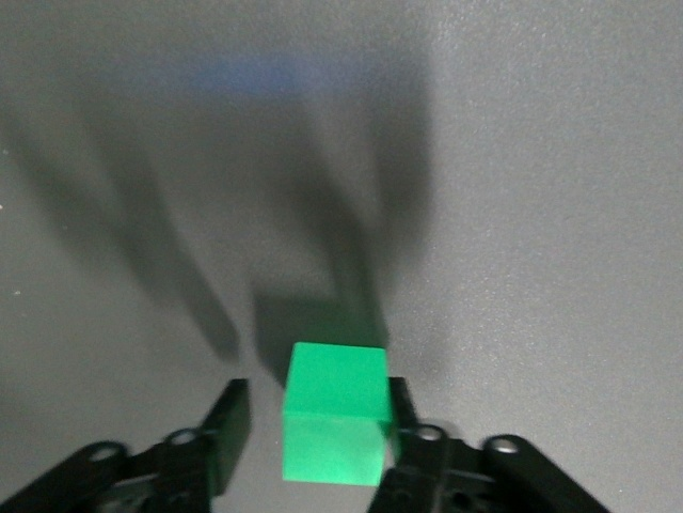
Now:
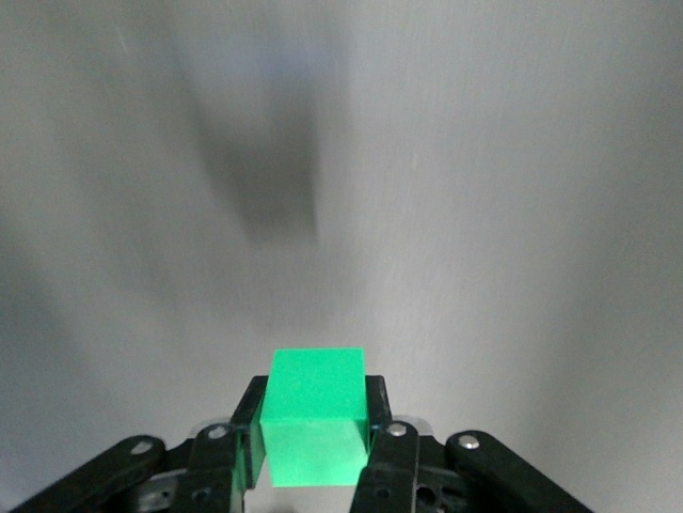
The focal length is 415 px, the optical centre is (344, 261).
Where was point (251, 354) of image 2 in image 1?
out of view
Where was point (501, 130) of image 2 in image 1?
out of view
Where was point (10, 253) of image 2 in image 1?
out of view
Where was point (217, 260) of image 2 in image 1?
out of view
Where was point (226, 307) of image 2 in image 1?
out of view
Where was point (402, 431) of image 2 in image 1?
on the gripper
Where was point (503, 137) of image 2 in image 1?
out of view
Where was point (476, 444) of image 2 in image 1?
on the gripper
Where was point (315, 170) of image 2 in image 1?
out of view
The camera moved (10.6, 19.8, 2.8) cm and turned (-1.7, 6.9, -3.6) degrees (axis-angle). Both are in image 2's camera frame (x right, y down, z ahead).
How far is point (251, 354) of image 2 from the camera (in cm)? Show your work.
Match in image 1: out of view, so can't triangulate
Estimated depth ≈ 26.2 cm
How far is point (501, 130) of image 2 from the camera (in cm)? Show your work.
Match in image 1: out of view, so can't triangulate
Estimated depth ≈ 20.0 cm
